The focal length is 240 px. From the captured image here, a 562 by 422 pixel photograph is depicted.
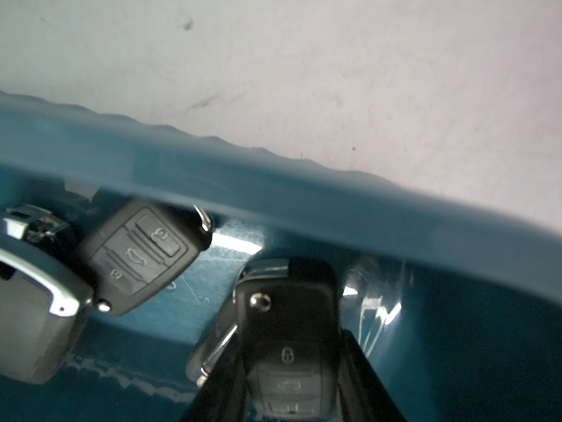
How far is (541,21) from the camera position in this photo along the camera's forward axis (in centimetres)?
6.3

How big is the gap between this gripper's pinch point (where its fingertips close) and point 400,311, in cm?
4.8

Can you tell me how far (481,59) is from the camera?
0.068 meters

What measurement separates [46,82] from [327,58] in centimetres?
9.7

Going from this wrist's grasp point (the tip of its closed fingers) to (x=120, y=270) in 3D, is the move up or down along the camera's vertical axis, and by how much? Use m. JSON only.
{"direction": "up", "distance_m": 0.029}

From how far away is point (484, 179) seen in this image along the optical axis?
79 mm

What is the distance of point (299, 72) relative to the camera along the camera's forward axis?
0.246 ft

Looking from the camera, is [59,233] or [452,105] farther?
[59,233]

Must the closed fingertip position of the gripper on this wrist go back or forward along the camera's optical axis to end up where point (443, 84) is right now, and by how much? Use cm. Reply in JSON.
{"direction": "back", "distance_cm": 2.4}

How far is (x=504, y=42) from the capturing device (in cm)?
6.6

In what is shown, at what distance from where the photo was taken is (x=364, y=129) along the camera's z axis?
0.257 ft

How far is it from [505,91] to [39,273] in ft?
0.547

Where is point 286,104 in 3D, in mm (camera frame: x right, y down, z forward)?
(2, -33, 78)

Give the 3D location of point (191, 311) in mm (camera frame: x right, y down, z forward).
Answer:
(-43, 46, 118)

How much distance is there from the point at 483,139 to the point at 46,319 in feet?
0.562

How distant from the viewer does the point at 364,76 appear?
73 millimetres

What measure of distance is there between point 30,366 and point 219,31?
0.489 feet

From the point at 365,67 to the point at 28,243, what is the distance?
0.459ft

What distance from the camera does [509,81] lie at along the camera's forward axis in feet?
0.225

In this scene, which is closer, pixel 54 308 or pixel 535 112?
pixel 535 112

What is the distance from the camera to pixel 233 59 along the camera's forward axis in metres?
0.076

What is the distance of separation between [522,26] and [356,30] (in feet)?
0.154

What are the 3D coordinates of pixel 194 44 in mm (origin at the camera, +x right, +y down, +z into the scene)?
(-27, -49, 76)

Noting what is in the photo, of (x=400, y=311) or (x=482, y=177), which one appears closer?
(x=482, y=177)

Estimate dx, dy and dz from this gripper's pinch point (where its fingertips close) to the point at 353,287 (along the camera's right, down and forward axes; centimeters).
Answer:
(2.5, -2.0, 0.6)
